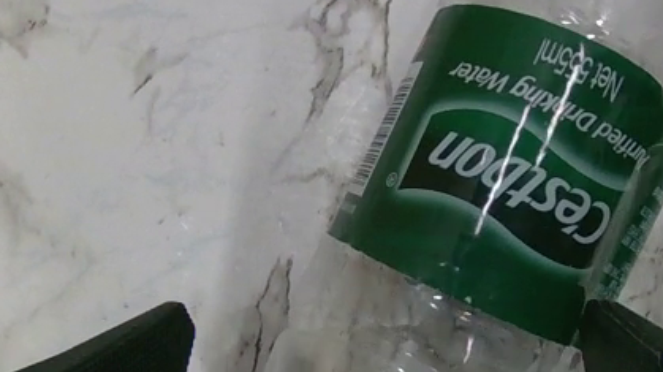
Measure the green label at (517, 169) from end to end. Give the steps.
Physical span ≈ 5.4 cm
Opposite edges: (454, 298), (583, 37)
Span in the image = √((583 − 454)² + (298 − 37)²) = 291 px
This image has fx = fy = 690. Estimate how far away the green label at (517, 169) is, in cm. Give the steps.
Depth = focal length × physical span ÷ span in the image = 690 × 5.4 ÷ 291 = 12.8 cm
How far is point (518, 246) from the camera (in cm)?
12.5
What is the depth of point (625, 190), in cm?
13.0
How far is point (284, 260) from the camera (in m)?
0.190
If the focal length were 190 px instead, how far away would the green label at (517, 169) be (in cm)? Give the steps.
Depth = focal length × physical span ÷ span in the image = 190 × 5.4 ÷ 291 = 3.5 cm
